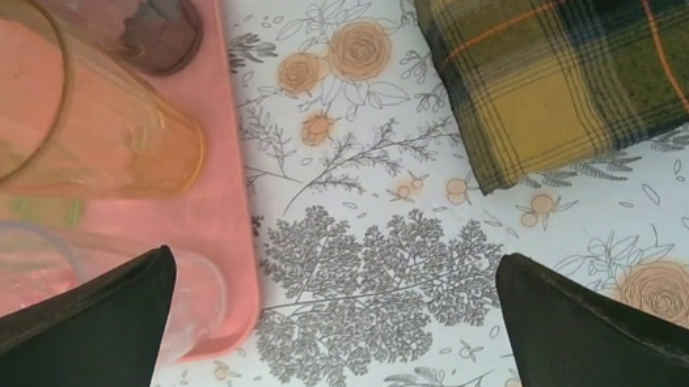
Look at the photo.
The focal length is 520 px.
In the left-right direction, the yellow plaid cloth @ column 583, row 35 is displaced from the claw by 123 mm to the right.
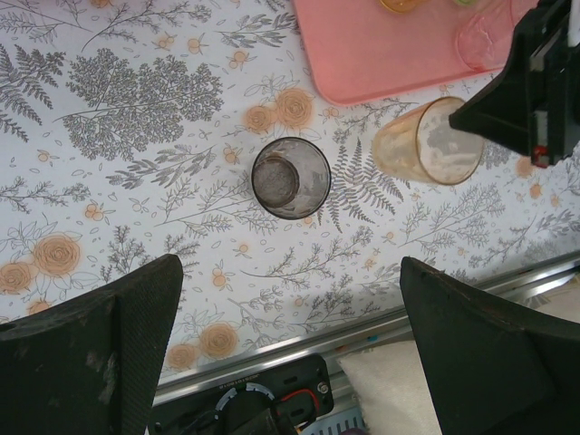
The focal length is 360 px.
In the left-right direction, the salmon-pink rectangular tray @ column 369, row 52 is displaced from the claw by 90 mm to the right.
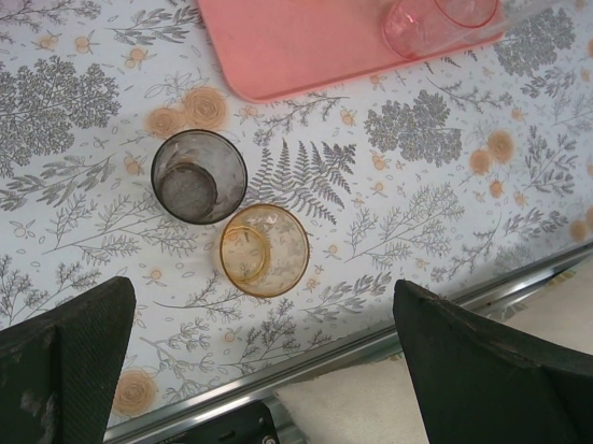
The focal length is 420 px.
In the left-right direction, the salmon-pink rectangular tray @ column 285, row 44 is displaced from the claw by 22 mm to the right.
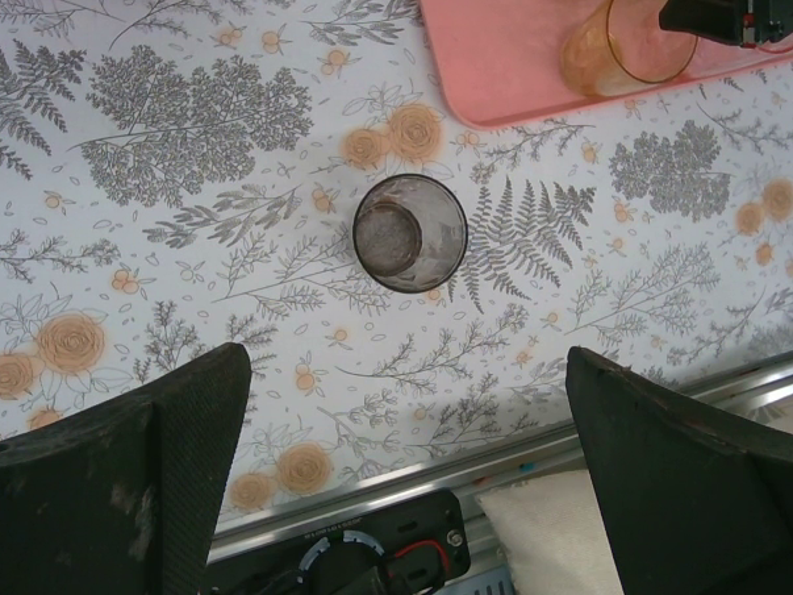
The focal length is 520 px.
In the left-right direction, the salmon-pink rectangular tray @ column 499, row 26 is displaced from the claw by 72 mm to the right.
